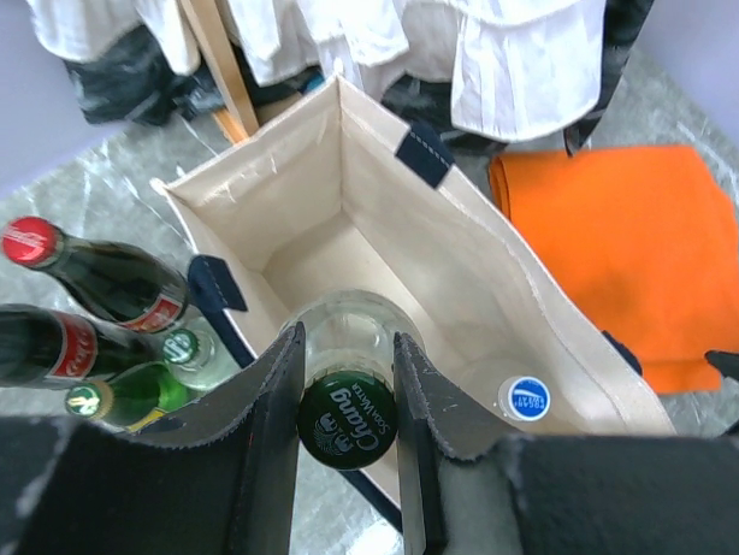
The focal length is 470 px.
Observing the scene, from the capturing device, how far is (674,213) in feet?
1.782

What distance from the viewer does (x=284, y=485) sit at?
88mm

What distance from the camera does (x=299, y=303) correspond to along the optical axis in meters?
0.530

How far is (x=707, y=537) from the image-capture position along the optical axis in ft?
0.096

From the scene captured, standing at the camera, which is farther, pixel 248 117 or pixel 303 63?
pixel 248 117

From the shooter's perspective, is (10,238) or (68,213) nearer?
(10,238)

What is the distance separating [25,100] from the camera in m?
0.479

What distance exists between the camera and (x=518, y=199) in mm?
528

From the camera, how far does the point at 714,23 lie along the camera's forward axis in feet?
1.884

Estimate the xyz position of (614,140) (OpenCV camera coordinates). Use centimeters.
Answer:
(31.5, -17.7, 60.2)

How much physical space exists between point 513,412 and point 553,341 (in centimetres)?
5.5

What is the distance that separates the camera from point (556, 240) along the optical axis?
524mm

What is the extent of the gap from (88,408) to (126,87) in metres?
0.347

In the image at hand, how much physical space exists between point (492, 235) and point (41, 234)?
26.7cm

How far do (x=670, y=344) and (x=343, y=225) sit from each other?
38.6 centimetres

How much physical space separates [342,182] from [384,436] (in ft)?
1.217

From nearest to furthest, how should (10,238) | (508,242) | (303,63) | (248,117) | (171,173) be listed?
(10,238) < (508,242) < (303,63) < (248,117) < (171,173)

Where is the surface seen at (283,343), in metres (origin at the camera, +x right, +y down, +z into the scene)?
(-0.023, 0.018, 0.127)

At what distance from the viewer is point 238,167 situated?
31.4 cm

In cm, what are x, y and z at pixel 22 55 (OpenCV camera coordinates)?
(-32.7, -20.9, 44.5)

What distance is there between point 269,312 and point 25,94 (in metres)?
0.351

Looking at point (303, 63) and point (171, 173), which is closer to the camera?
point (303, 63)

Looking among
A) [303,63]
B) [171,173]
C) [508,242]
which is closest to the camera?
[508,242]
